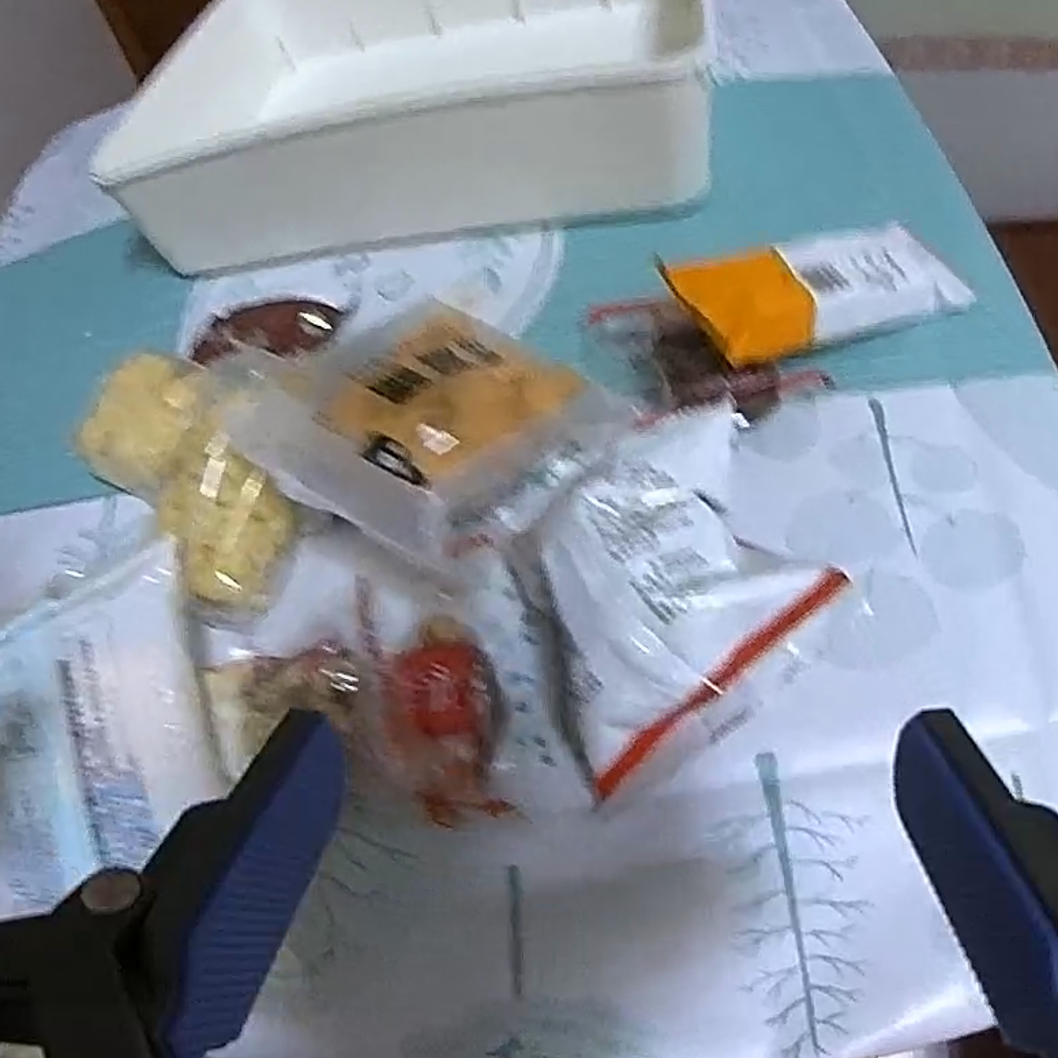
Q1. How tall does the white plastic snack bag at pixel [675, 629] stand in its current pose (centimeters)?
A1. 5.9 centimetres

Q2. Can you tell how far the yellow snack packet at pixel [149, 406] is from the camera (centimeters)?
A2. 32.3 centimetres

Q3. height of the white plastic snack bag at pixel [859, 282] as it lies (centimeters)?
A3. 3.7 centimetres

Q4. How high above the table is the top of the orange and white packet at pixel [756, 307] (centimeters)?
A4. 4.6 centimetres

